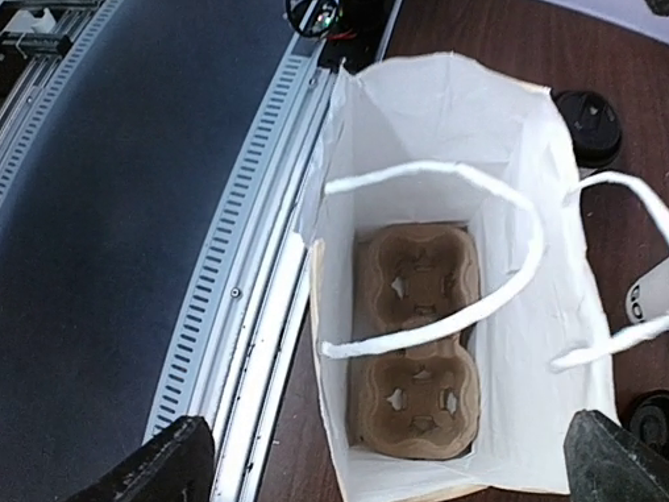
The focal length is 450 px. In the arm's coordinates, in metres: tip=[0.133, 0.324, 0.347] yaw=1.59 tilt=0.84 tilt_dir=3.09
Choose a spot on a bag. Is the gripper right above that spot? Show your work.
Bag: at (436, 137)
Going straight down, the gripper lands at: (365, 411)
Offset right in the picture ~ 0.040 m
Offset up in the picture ~ 0.164 m
Picture right, in the arm's axes = (cos(yaw), sin(yaw)) = (cos(1.59), sin(1.59)) = (-0.019, 1.000)
Picture up, in the arm's axes = (-sin(yaw), cos(yaw)) = (-1.000, -0.019)
Move = offset right * picture right + offset up * picture up = 0.040 * (-0.019, 1.000) + 0.164 * (-1.000, -0.019) = (-0.165, 0.037) m
New position = tip + move = (0.133, 0.324) + (-0.165, 0.037) = (-0.032, 0.361) m
Length of the move = sqrt((-0.165)**2 + 0.037**2) = 0.169 m
Lined up (within 0.02 m)? 0.169 >= 0.02, so no
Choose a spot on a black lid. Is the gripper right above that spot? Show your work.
Black lid: at (591, 119)
Going straight down, the gripper lands at: (365, 411)
Offset right in the picture ~ 0.216 m
Offset up in the picture ~ 0.251 m
Picture right, in the arm's axes = (cos(yaw), sin(yaw)) = (cos(1.59), sin(1.59)) = (-0.019, 1.000)
Picture up, in the arm's axes = (-sin(yaw), cos(yaw)) = (-1.000, -0.019)
Move = offset right * picture right + offset up * picture up = 0.216 * (-0.019, 1.000) + 0.251 * (-1.000, -0.019) = (-0.255, 0.211) m
New position = tip + move = (0.133, 0.324) + (-0.255, 0.211) = (-0.122, 0.535) m
Length of the move = sqrt((-0.255)**2 + 0.211**2) = 0.331 m
Lined up (within 0.02 m)? 0.331 >= 0.02, so no
